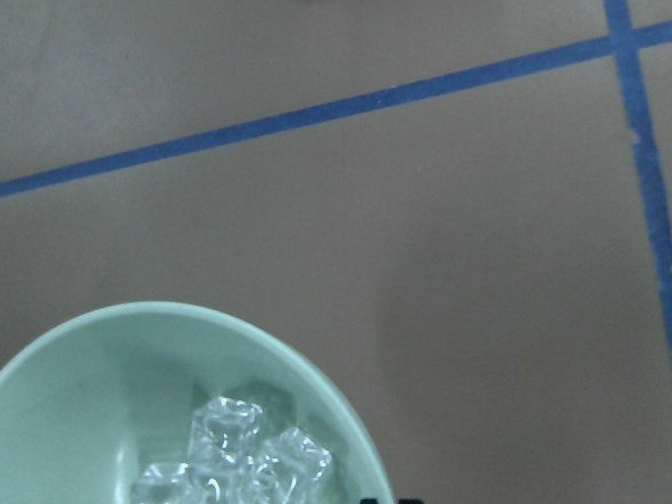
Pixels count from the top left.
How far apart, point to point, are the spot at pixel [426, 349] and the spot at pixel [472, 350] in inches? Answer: around 0.8 in
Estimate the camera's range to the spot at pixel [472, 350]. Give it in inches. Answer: around 9.5 in
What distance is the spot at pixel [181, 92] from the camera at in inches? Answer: around 12.2 in
